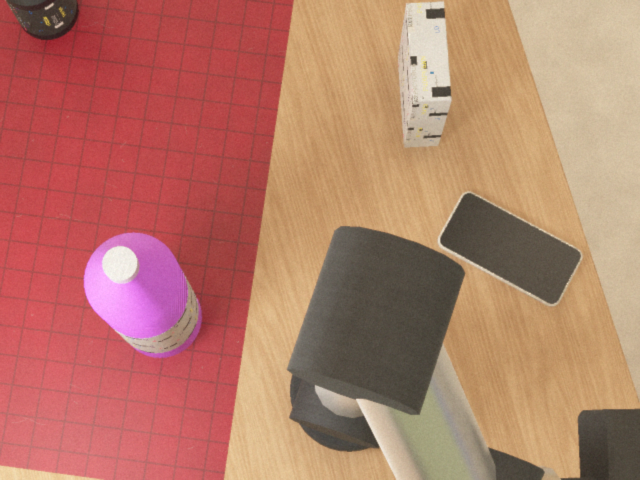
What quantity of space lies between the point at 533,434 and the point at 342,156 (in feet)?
1.20

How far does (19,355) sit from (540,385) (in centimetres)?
56.1

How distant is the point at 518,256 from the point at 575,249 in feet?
0.20

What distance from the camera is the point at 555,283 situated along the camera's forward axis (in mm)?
1503

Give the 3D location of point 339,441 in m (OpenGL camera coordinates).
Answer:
(0.020, -0.209, -1.443)

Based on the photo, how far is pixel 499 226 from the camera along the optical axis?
151.6 centimetres

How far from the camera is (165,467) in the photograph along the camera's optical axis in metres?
1.47

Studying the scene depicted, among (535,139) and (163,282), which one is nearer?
(163,282)

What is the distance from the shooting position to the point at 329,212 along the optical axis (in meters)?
1.53

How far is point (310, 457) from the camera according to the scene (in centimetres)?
147.4

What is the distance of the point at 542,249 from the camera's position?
151.1 centimetres

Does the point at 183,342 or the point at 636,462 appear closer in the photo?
the point at 636,462

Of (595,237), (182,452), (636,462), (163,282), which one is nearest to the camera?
(636,462)

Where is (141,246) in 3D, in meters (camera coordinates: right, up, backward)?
(-0.161, -0.006, -1.252)

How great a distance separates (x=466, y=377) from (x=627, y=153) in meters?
0.89

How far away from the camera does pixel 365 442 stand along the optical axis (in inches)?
53.67

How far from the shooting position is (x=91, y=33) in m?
1.57

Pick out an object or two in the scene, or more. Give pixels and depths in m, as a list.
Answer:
- box (424,74): 1.385 m
